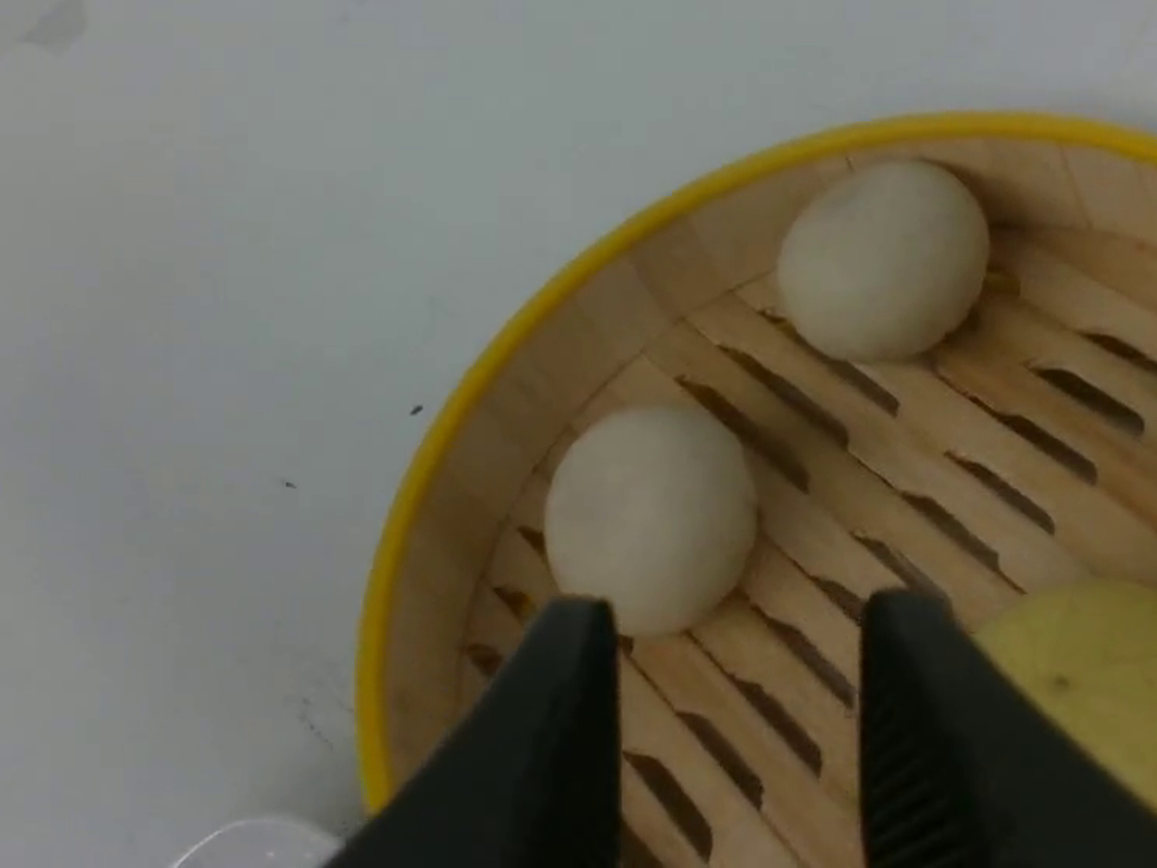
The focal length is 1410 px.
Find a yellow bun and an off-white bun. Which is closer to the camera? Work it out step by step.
Yellow bun: at (1129, 699), depth ≈ 24.4 cm
Off-white bun: at (652, 515), depth ≈ 31.0 cm
Comparison: 24.4 < 31.0
Closer to the camera: yellow bun
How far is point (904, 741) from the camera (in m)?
0.10
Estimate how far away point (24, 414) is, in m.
0.54
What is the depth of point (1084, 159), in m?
0.33
